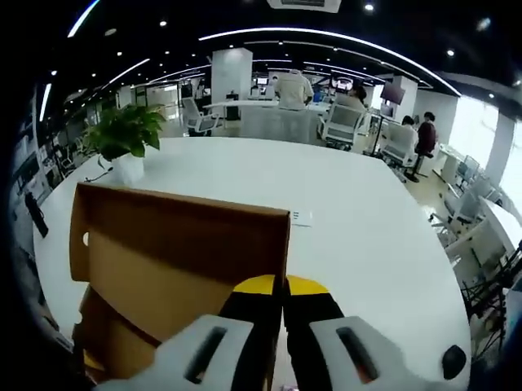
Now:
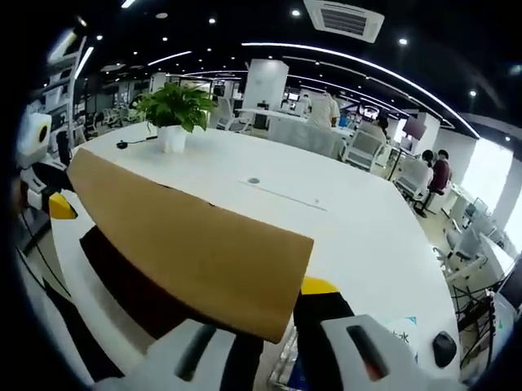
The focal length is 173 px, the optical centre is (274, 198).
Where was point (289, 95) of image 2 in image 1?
[258, 80]
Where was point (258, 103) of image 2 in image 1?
[226, 95]
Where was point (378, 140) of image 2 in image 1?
[357, 111]
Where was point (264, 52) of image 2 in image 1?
[224, 42]
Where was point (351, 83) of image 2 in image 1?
[319, 57]
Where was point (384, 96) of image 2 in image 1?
[355, 65]
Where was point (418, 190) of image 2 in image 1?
[407, 156]
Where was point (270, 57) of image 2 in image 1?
[231, 46]
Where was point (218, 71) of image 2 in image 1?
[182, 71]
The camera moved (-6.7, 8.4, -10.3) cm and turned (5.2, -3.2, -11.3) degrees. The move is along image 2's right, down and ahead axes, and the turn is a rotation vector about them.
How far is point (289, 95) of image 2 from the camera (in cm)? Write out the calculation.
Match in image 1: (258, 80)
Lens distortion: too large to triangulate
Estimated depth ≈ 519.0 cm
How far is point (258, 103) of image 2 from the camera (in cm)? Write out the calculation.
Match in image 1: (226, 95)
Lens distortion: too large to triangulate
Estimated depth ≈ 479.3 cm
